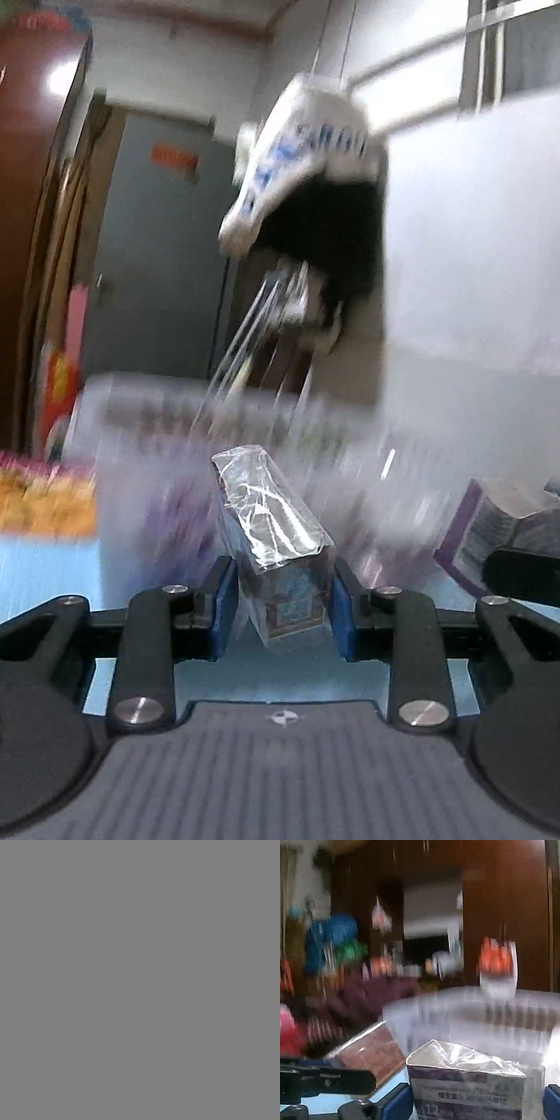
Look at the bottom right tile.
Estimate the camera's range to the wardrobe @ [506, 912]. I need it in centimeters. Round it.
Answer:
around 236cm
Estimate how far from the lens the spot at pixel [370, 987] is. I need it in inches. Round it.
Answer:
around 46in
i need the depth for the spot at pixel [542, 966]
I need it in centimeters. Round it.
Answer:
around 222cm
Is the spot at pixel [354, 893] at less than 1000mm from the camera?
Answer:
nope
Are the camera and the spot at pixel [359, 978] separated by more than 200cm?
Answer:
nope
